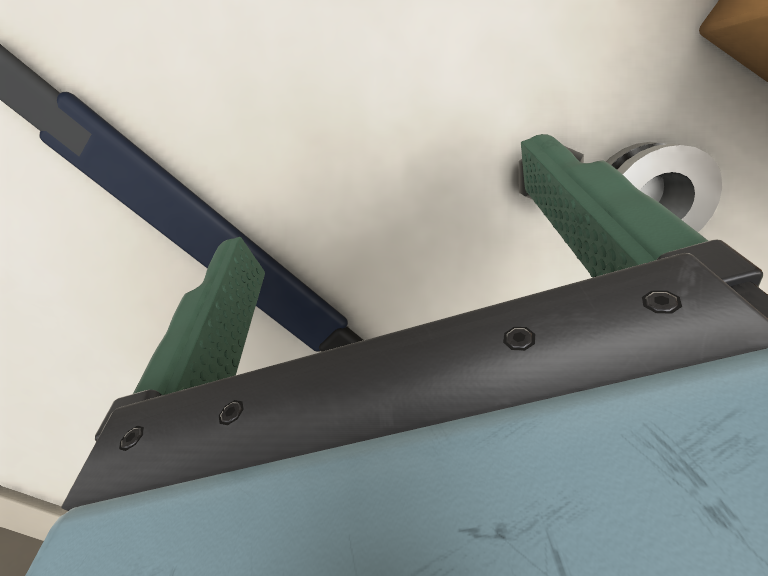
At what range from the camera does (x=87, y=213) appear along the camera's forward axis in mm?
209

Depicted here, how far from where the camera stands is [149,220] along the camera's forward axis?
201mm

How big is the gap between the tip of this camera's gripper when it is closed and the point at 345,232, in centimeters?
6.0

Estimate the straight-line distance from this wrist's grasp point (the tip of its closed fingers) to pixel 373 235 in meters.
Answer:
0.057

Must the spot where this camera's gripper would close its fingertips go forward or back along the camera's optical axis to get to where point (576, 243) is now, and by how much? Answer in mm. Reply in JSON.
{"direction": "back", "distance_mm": 42}

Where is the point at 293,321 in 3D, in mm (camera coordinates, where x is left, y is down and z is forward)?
(53, 19, 222)

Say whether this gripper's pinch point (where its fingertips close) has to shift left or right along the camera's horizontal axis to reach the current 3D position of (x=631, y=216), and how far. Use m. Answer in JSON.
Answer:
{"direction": "right", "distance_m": 0.059}

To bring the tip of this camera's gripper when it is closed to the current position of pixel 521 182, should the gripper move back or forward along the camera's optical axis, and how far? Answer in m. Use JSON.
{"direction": "forward", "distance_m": 0.033}

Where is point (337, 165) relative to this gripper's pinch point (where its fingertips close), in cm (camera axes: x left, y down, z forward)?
(2.2, -3.2, 4.3)

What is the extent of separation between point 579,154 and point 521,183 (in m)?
0.027

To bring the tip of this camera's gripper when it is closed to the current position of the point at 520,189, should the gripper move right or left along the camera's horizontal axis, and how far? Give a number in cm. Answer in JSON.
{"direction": "right", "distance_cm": 6.8}

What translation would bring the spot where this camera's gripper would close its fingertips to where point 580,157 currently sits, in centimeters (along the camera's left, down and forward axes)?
(-8.9, -2.9, 2.0)

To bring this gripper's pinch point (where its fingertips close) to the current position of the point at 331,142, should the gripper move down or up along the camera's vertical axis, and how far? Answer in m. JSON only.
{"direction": "up", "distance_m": 0.042}

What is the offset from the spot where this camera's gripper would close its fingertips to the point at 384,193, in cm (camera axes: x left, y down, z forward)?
(-0.2, -1.9, 4.8)

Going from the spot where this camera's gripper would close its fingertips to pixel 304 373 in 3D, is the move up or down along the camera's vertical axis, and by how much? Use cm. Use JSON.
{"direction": "down", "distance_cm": 4.5}

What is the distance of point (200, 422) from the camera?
6.8 centimetres

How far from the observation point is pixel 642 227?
85 mm

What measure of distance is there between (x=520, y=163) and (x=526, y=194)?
1.5cm

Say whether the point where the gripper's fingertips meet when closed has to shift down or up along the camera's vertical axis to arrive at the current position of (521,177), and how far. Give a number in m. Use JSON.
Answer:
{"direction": "up", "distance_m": 0.023}
